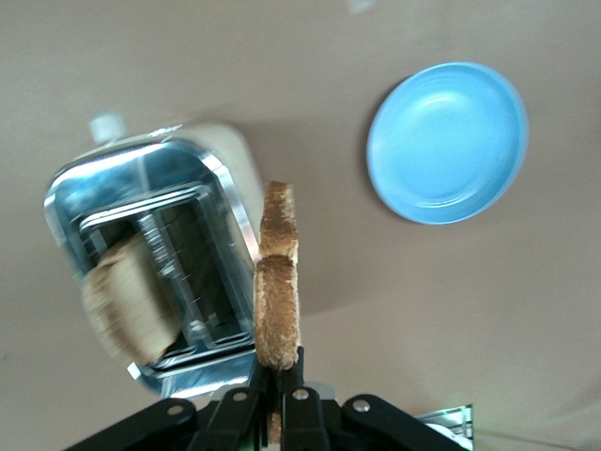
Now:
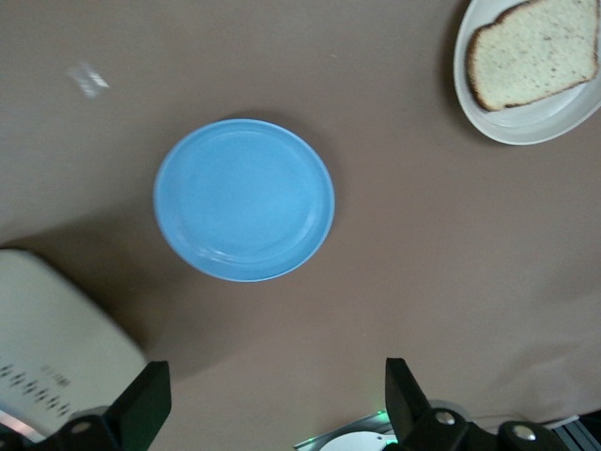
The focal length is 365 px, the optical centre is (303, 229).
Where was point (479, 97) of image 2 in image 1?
out of view
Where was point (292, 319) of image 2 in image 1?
[424, 279]
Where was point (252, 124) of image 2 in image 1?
[480, 74]
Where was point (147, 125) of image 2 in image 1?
[389, 51]
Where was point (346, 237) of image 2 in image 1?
[502, 207]
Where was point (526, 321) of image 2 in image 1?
out of view
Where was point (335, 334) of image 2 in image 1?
[454, 307]
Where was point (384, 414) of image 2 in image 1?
[461, 412]
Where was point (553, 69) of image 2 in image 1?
out of view
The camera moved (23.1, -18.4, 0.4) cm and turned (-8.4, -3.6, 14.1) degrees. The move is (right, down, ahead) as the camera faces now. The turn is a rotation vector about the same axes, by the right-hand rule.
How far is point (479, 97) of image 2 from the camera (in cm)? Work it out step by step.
Same point in image 1: out of view, so can't triangulate
Depth ≈ 39.3 cm
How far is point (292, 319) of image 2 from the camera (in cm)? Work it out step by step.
Same point in image 1: (424, 279)
Lens distortion: small
With the camera's turn undone = (424, 279) rotated by (8.4, 3.6, -14.1) degrees = (452, 192)
Shift in x = 452 - 292 = 160 px
Pixels from centre = 452 - 303 = 149 px
Depth = (focal length * move right - pixels from centre * move ahead) / shift = (365 * 23.1 - 149 * 0.4) / 160 = (8431.5 - 59.6) / 160 = 8371.9 / 160 = 52.3 cm
